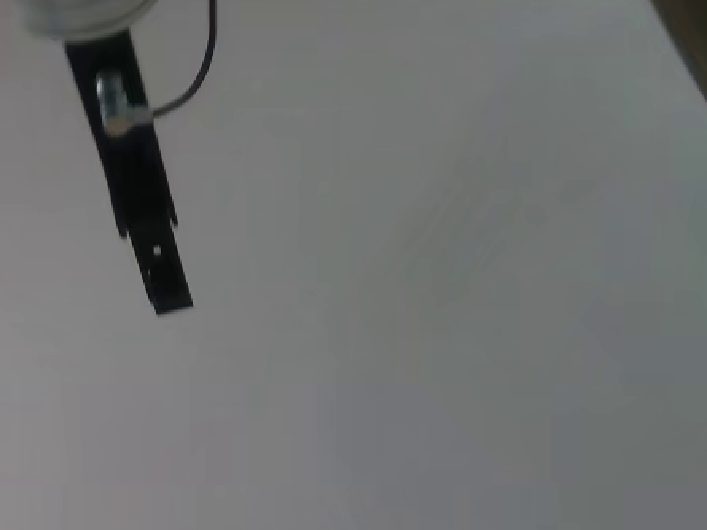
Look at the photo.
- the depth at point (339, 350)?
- Around 42.2 centimetres.
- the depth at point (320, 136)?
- Around 40.5 centimetres.
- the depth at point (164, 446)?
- Around 42.1 centimetres.
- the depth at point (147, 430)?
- Around 41.9 centimetres.
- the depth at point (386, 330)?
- Around 42.3 centimetres.
